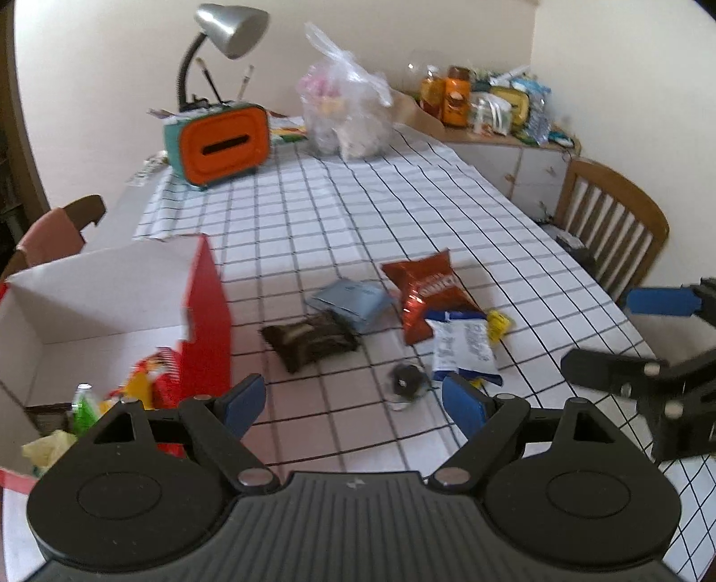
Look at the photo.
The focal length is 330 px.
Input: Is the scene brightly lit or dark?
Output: Brightly lit
Input: The spot at (503, 237) — depth in cm?
Output: ~47.4 centimeters
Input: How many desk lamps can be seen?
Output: One
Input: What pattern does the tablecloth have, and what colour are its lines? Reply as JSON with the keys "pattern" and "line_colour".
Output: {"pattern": "grid", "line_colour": "black"}
